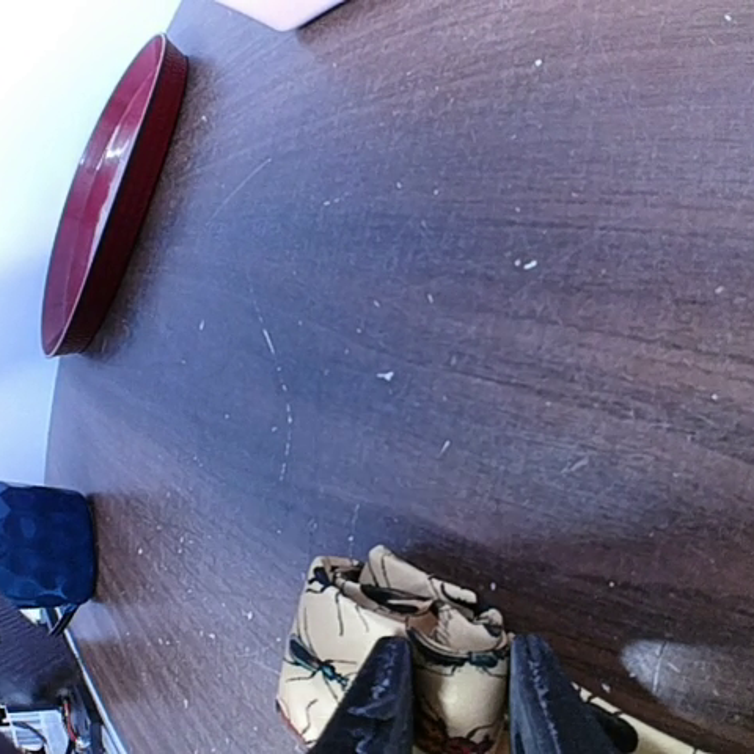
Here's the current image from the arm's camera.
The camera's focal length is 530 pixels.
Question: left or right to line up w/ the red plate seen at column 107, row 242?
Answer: left

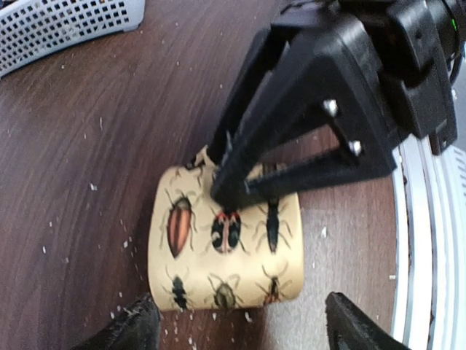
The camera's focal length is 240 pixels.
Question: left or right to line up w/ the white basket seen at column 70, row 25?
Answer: left

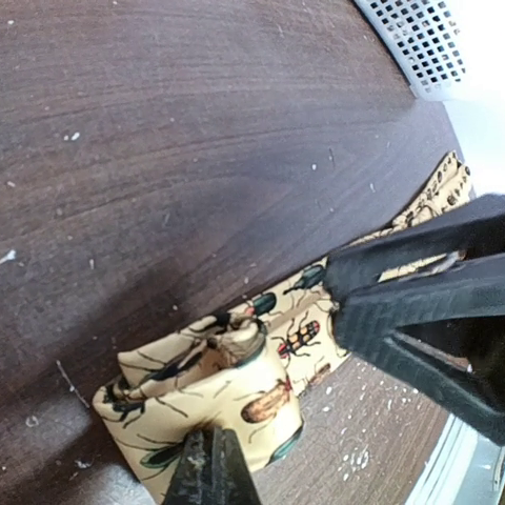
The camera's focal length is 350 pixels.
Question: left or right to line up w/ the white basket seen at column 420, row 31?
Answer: right

